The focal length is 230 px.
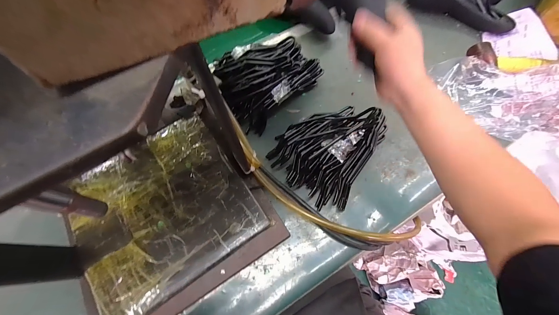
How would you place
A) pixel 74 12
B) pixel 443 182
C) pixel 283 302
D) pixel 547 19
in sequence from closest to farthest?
1. pixel 74 12
2. pixel 443 182
3. pixel 283 302
4. pixel 547 19

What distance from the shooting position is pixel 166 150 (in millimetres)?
473

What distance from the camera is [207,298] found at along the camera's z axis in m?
0.393

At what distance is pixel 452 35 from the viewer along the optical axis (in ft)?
1.970

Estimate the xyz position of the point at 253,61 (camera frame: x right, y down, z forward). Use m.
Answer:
(-0.053, -0.194, 0.476)

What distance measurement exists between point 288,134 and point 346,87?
0.203m

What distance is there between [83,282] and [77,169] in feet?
1.440

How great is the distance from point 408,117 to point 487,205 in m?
0.143

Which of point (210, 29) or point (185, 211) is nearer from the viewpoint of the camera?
point (210, 29)

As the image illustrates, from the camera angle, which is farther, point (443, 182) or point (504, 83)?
point (504, 83)

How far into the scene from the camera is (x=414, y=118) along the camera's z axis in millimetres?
329

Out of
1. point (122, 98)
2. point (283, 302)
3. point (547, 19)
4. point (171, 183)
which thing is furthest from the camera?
point (547, 19)

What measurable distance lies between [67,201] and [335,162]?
365mm

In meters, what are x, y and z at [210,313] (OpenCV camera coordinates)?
(-0.115, 0.258, 0.388)

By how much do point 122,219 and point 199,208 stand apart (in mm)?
137

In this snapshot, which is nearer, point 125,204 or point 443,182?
point 443,182

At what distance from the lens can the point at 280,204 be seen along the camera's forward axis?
0.449 meters

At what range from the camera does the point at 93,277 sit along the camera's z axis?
15.28 inches

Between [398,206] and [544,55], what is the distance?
1.673 ft

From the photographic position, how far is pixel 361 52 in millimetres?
369

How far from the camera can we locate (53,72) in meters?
0.093

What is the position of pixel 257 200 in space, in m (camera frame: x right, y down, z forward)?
(-0.041, 0.081, 0.440)

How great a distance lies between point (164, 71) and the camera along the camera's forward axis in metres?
0.107
